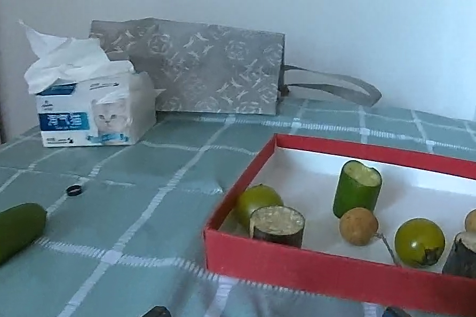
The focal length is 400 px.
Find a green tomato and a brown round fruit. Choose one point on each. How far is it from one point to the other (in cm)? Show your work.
Green tomato: at (419, 240), depth: about 25.8 cm
Brown round fruit: at (359, 224), depth: about 28.1 cm
Offset in the image plane: about 3.8 cm
Depth offset = 28.1 - 25.8 = 2.3 cm
Total distance = sqrt(offset in the image plane^2 + depth offset^2) = sqrt(3.8^2 + 2.3^2) = 4.4 cm
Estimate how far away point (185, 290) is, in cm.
24.0
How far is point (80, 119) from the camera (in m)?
0.421
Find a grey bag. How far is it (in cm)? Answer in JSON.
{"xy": [199, 67], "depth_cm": 52.2}
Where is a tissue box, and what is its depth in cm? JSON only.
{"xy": [108, 111], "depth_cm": 41.8}
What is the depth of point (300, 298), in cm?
24.0
